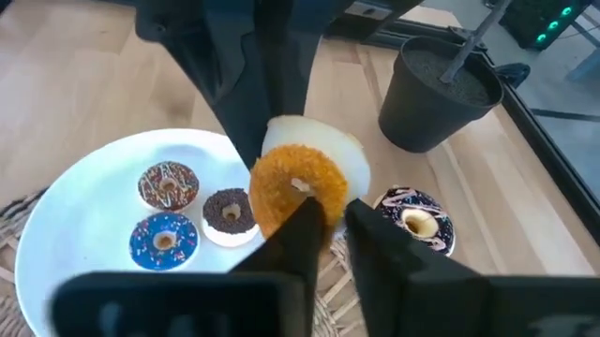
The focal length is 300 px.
**What depth would a depth sensor at the camera report for the brown drizzled donut @ [168, 183]? Answer in a sentence.**
The distance from the camera to the brown drizzled donut @ [168, 183] is 25.3 centimeters.

**From the camera's point of view, which is nearer: the chocolate-topped donut @ [230, 212] or the spot at [340, 115]? Answer in a sentence.**
Between the spot at [340, 115] and the chocolate-topped donut @ [230, 212], the nearer to the camera turns out to be the chocolate-topped donut @ [230, 212].

**How far apart are the blue sprinkled donut @ [165, 237] and the spot at [214, 174] in real space, point to point? Answer in a sentence.**
Between the blue sprinkled donut @ [165, 237] and the spot at [214, 174], the distance is 7.9 centimeters.

